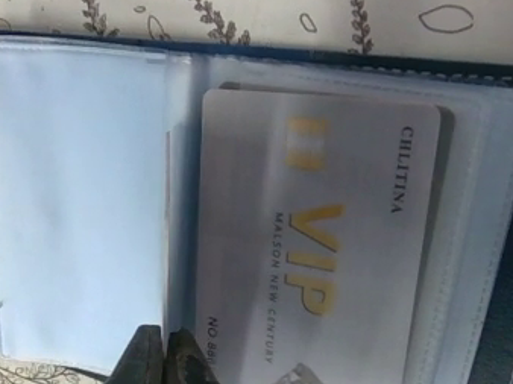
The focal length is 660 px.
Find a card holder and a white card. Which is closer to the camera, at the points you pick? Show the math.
Card holder: at (85, 100), depth ≈ 16.8 cm
White card: at (317, 161), depth ≈ 14.5 cm
Compare the depths: 14.5 < 16.8
Closer to the camera: white card
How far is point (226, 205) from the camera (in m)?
0.16
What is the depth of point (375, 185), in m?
0.14
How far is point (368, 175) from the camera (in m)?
0.14
